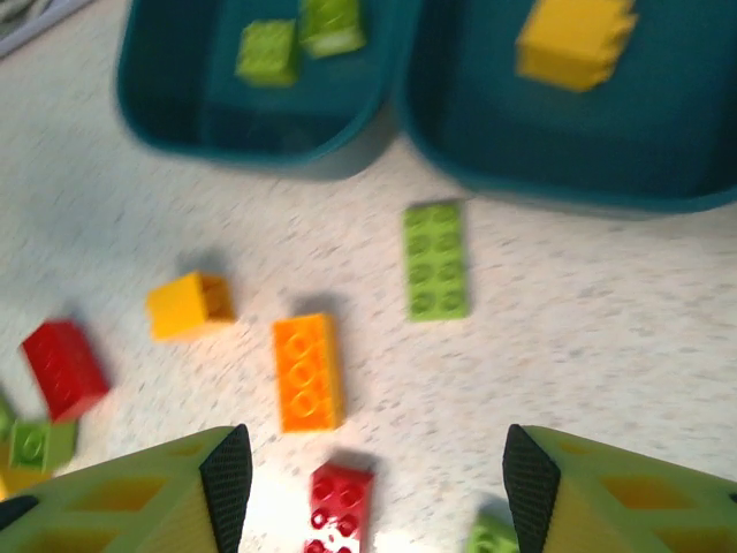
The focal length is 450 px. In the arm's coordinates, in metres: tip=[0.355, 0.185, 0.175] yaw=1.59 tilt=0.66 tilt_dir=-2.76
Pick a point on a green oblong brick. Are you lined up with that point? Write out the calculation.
Green oblong brick: pixel (437, 259)
Going straight down, the gripper lands at: (455, 386)
Error right in the picture ~ -0.006 m
Error up in the picture ~ 0.069 m
Picture right, in the arm's axes = (cos(yaw), sin(yaw)) = (cos(1.59), sin(1.59)) = (-0.019, 1.000)
Picture up, in the arm's axes = (-sin(yaw), cos(yaw)) = (-1.000, -0.019)
Move = error right * picture right + error up * picture up = -0.006 * (-0.019, 1.000) + 0.069 * (-1.000, -0.019) = (-0.069, -0.007) m
Target = tip + move = (0.355, 0.185) + (-0.069, -0.007) = (0.286, 0.178) m
Distance to move = sqrt((-0.069)**2 + (-0.007)**2) = 0.069 m
Lined up (within 0.02 m)? 0.069 >= 0.02, so no
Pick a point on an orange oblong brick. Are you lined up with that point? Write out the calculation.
Orange oblong brick: pixel (308, 372)
Going straight down, the gripper lands at: (455, 386)
Error right in the picture ~ -0.079 m
Error up in the picture ~ 0.009 m
Picture right, in the arm's axes = (cos(yaw), sin(yaw)) = (cos(1.59), sin(1.59)) = (-0.019, 1.000)
Picture up, in the arm's axes = (-sin(yaw), cos(yaw)) = (-1.000, -0.019)
Move = error right * picture right + error up * picture up = -0.079 * (-0.019, 1.000) + 0.009 * (-1.000, -0.019) = (-0.007, -0.079) m
Target = tip + move = (0.355, 0.185) + (-0.007, -0.079) = (0.348, 0.106) m
Distance to move = sqrt((-0.007)**2 + (-0.079)**2) = 0.079 m
Lined up (within 0.02 m)? 0.079 >= 0.02, so no
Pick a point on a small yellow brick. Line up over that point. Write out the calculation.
Small yellow brick: pixel (189, 303)
Going straight down, the gripper lands at: (455, 386)
Error right in the picture ~ -0.149 m
Error up in the picture ~ 0.049 m
Picture right, in the arm's axes = (cos(yaw), sin(yaw)) = (cos(1.59), sin(1.59)) = (-0.019, 1.000)
Picture up, in the arm's axes = (-sin(yaw), cos(yaw)) = (-1.000, -0.019)
Move = error right * picture right + error up * picture up = -0.149 * (-0.019, 1.000) + 0.049 * (-1.000, -0.019) = (-0.046, -0.150) m
Target = tip + move = (0.355, 0.185) + (-0.046, -0.150) = (0.309, 0.035) m
Distance to move = sqrt((-0.046)**2 + (-0.150)**2) = 0.157 m
Lined up before moving (within 0.02 m)? 0.157 >= 0.02, so no
